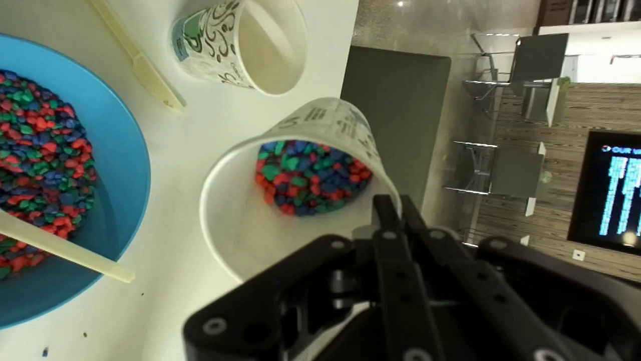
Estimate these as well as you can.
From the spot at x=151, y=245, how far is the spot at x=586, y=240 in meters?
around 5.34 m
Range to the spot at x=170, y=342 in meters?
around 0.08 m
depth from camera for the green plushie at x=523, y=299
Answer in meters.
I don't see a green plushie.
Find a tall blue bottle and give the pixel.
I don't see any tall blue bottle in this image.
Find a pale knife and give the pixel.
x=145, y=74
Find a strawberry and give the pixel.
I can't tell, because I don't see any strawberry.
